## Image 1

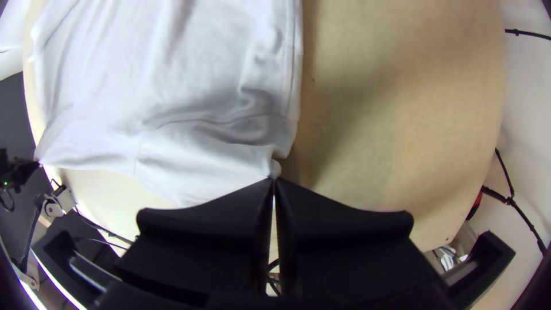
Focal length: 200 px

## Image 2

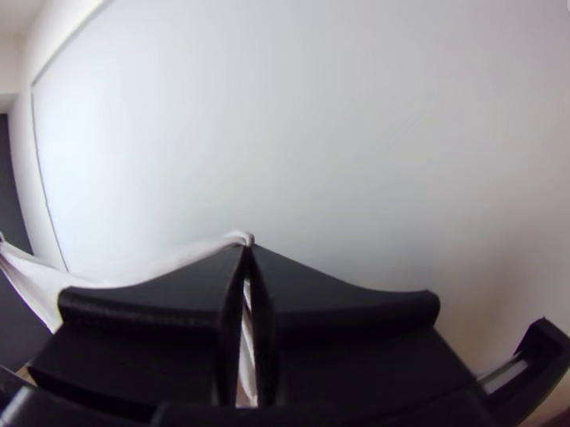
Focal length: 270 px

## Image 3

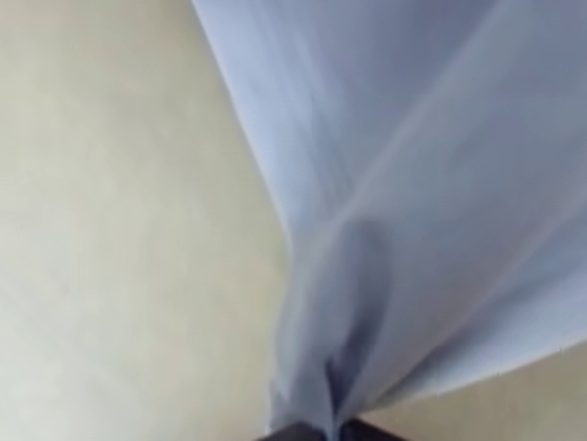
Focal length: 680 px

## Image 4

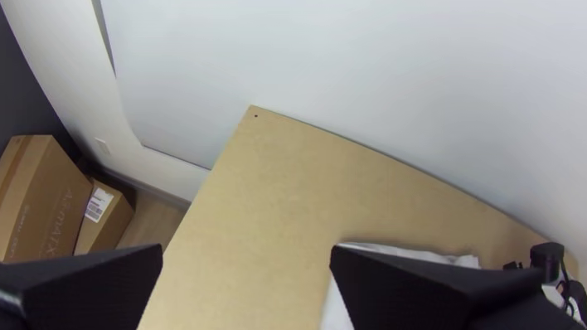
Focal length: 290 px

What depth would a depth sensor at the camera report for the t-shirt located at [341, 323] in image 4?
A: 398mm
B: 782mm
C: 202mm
A
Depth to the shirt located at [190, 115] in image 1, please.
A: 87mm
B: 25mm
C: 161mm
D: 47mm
C
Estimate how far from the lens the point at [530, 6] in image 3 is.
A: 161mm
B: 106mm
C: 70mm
A
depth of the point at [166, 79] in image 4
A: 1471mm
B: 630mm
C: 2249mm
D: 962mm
B
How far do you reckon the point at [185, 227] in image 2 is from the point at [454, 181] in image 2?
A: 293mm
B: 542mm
B
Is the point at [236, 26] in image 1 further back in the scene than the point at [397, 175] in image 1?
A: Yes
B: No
B
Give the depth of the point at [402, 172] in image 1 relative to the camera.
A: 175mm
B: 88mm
A
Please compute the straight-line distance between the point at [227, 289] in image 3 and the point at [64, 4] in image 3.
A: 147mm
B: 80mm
B
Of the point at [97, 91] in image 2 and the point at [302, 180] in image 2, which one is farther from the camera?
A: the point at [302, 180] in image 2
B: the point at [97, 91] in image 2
B
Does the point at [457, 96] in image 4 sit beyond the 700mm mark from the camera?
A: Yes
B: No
B
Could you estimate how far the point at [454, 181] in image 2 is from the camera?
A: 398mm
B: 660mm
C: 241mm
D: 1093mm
A
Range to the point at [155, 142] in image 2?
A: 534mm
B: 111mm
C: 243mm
A
